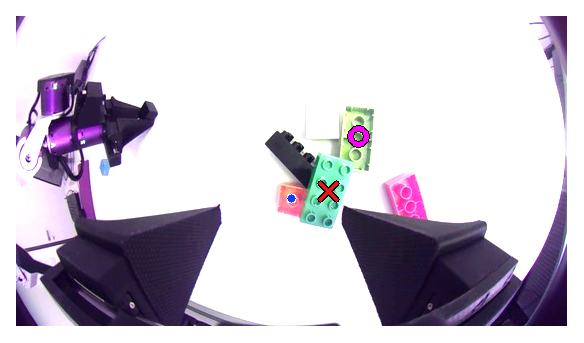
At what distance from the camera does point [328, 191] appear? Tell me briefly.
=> The distance between the lens and point [328, 191] is 16.2 cm.
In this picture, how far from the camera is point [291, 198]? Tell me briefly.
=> Point [291, 198] has a depth from the camera of 19.8 cm.
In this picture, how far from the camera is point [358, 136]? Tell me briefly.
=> The camera sees point [358, 136] at a depth of 18.3 cm.
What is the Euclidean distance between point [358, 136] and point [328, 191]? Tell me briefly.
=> The real-world distance between point [358, 136] and point [328, 191] is approximately 6.4 cm.
